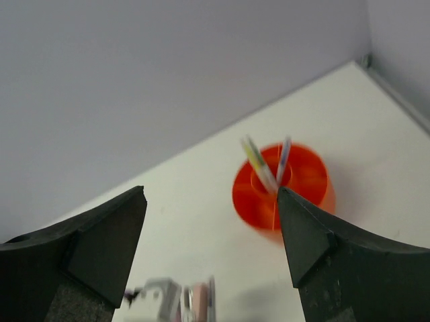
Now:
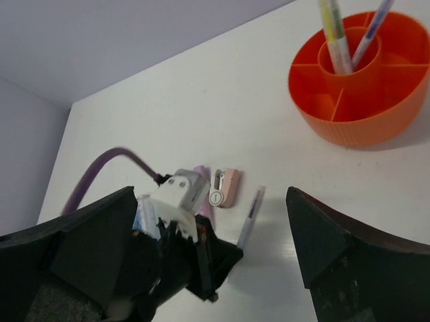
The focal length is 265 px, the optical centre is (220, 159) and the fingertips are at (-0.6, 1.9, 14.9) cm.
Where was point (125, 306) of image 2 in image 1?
out of view
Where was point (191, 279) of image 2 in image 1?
out of view
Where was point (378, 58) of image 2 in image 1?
[293, 178]
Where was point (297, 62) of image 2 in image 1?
[237, 186]
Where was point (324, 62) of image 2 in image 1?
[256, 184]
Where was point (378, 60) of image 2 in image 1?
[293, 179]
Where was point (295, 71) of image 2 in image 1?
[237, 193]
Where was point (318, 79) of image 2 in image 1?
[255, 198]
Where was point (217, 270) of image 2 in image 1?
out of view
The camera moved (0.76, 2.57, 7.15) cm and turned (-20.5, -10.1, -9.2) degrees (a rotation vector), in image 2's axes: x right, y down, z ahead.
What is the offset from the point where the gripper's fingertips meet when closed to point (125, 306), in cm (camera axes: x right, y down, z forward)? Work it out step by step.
Match in image 1: out of view, so can't triangulate
Depth ~ 19.8 cm
Right of the camera ~ -7.3 cm
Down from the camera ~ 11.2 cm
Offset = (right, down, depth) - fingertips = (-7.3, 11.2, 19.8) - (-0.6, 1.9, 14.9) = (-6.7, 9.3, 4.9) cm
Would closing now pinch that exact spot? no
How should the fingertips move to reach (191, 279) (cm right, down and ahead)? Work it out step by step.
Match in image 1: out of view, so can't triangulate
Depth ~ 30.0 cm
Right of the camera ~ -3.3 cm
Down from the camera ~ 13.8 cm
Offset = (right, down, depth) - fingertips = (-3.3, 13.8, 30.0) - (-0.6, 1.9, 14.9) = (-2.7, 11.9, 15.1) cm
Would closing now pinch that exact spot? no
